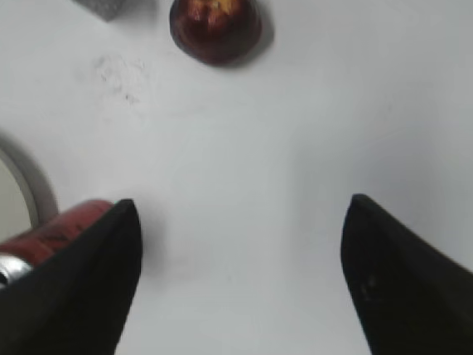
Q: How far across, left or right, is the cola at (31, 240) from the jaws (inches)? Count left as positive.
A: 5.2
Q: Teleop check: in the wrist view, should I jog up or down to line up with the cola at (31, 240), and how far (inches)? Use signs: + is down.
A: 3.4
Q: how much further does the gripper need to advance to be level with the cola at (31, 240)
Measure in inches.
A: 4.5
